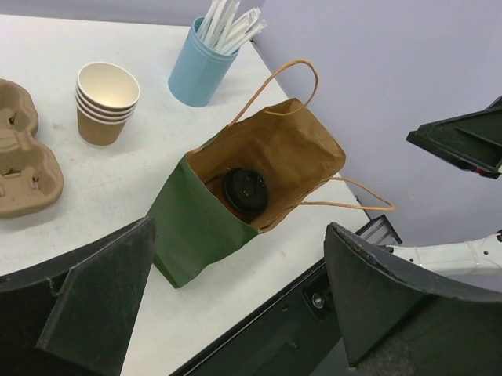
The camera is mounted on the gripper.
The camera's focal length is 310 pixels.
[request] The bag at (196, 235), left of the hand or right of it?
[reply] left
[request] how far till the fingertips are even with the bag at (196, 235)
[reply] 4.1 in
